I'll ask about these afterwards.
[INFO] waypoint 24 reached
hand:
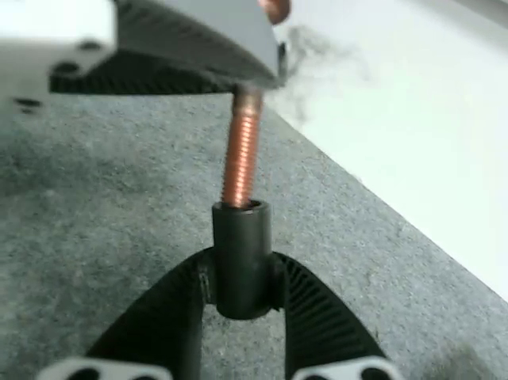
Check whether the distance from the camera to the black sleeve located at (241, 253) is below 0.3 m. yes
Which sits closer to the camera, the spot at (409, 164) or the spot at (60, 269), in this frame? the spot at (60, 269)
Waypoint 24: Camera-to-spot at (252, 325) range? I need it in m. 0.228 m
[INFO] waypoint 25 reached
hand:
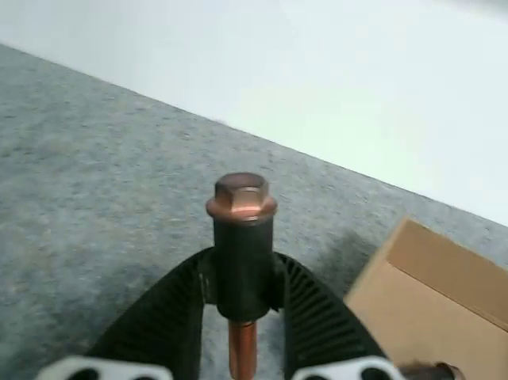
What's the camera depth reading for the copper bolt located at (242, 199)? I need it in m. 0.106 m
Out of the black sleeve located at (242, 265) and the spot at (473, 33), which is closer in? the black sleeve located at (242, 265)
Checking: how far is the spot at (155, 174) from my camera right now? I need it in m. 0.337 m
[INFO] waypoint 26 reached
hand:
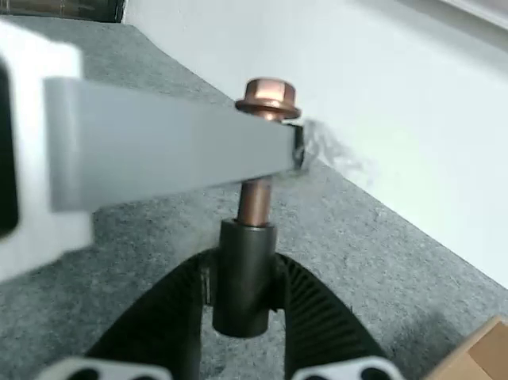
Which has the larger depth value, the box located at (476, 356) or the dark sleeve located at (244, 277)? the box
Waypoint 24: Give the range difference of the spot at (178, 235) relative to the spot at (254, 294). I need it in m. 0.145 m
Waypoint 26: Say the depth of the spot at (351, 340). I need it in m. 0.085 m
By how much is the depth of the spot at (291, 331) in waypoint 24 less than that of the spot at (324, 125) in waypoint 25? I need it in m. 0.342 m
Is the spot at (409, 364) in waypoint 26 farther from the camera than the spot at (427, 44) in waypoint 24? no
